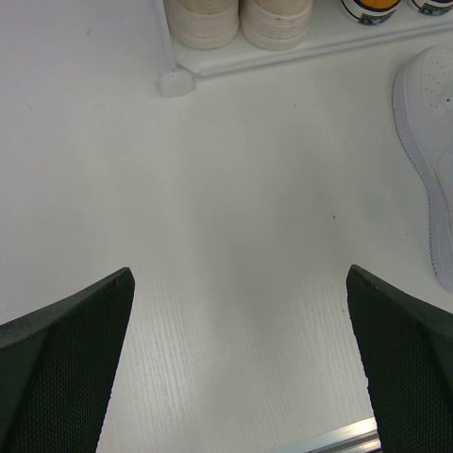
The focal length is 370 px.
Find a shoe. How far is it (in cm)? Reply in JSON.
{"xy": [275, 24], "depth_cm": 39.3}
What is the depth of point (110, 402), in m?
0.354
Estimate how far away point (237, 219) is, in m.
0.398
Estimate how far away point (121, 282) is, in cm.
13.3
